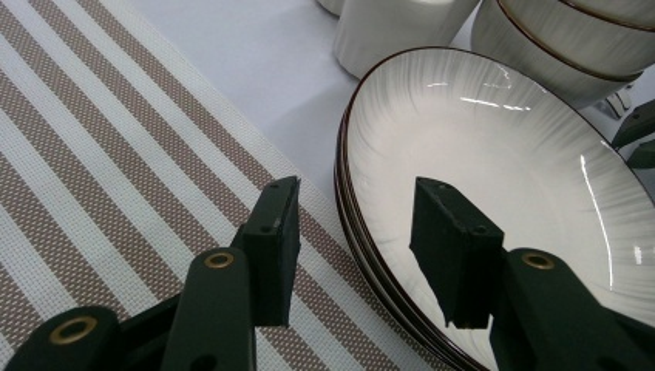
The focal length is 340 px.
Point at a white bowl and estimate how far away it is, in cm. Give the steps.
Location: (501, 42)
Endpoints: (474, 21), (611, 93)
Size in the image = sqrt((611 - 474)**2 + (93 - 21)**2) = 155 px
True size ~ 10.0 cm
Depth = focal length * true size / size in the image = 340 * 10.0 / 155 = 21.9 cm
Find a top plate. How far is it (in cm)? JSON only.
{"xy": [451, 119], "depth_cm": 21.3}
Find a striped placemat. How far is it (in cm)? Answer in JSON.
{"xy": [139, 166], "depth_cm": 16.8}
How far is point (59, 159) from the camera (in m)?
0.159
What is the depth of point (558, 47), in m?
0.196
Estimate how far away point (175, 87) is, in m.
0.196
